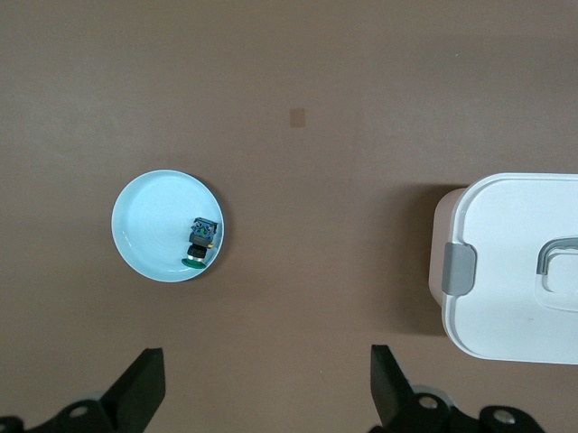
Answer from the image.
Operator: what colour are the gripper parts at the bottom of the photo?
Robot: they're black.
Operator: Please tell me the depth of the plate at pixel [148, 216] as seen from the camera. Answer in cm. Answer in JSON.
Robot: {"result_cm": 58.4}
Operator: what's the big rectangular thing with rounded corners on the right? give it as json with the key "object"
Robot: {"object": "storage box with a lid"}
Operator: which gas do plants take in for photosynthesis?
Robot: carbon dioxide
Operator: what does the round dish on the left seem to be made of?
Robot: probably plastic
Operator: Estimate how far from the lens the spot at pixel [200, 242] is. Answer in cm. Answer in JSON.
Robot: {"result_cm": 55.6}
